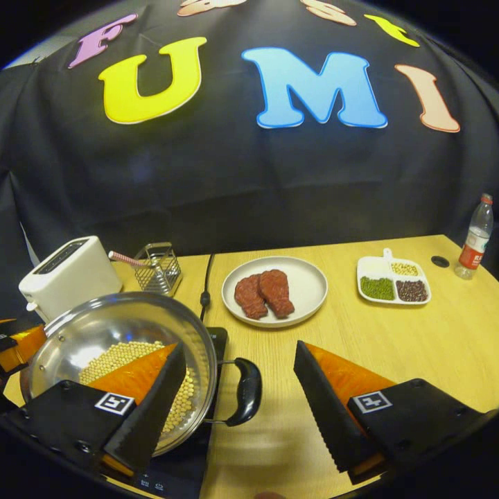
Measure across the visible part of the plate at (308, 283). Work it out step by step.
True span ≈ 20.3 cm
Opposite edges: (222, 292), (326, 292)
Span in the image = 326 - 222 = 104 px
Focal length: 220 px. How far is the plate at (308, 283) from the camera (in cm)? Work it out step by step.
Distance = focal length · true span / span in the image = 220 · 20.3 / 104 = 42.9 cm
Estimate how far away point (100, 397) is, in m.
0.062
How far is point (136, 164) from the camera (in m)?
0.513
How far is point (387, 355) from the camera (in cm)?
25.1
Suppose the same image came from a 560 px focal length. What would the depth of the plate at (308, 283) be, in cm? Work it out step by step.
Distance = focal length · true span / span in the image = 560 · 20.3 / 104 = 109.3 cm
